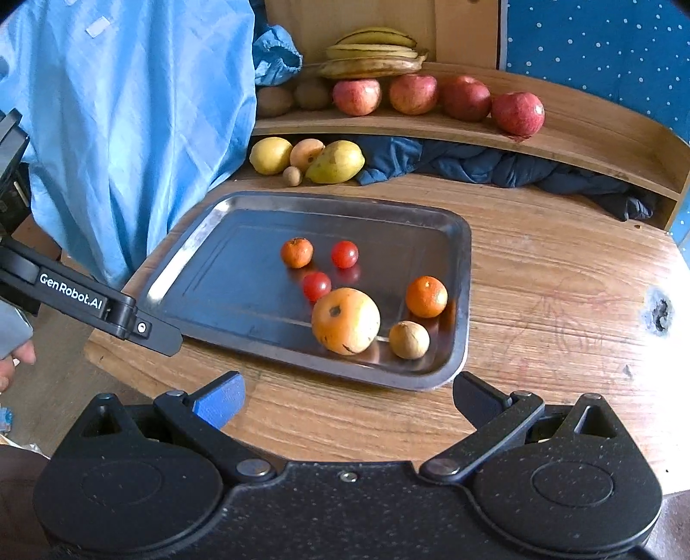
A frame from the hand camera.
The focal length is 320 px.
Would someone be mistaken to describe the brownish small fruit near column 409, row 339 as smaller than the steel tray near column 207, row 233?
no
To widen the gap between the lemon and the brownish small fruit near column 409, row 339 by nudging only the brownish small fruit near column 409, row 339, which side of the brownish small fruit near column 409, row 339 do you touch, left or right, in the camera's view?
left
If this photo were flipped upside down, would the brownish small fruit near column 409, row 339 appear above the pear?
yes
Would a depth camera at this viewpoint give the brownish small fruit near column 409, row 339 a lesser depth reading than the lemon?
yes
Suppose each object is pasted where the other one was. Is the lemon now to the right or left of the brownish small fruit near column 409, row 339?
right
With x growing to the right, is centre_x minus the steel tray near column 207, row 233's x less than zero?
no
